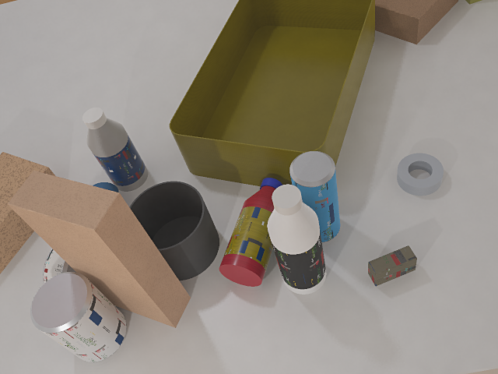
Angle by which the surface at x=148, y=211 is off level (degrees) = 90
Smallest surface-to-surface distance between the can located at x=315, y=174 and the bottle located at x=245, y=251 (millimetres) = 22
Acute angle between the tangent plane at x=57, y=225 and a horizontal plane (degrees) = 90
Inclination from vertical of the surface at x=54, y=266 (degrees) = 70
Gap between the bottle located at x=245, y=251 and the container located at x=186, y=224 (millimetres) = 24
